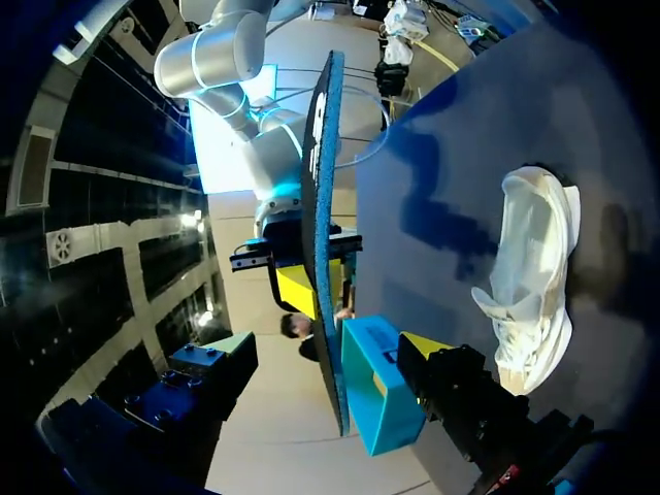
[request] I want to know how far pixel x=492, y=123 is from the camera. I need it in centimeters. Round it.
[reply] 24 centimeters.
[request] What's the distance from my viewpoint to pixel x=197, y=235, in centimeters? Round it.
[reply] 540 centimeters.
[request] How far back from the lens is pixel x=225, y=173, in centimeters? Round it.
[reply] 155 centimeters.
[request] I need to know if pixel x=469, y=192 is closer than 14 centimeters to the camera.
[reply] No.
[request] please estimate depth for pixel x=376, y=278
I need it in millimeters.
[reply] 784 millimeters.
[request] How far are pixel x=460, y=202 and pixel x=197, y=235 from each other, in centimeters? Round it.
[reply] 643 centimeters.
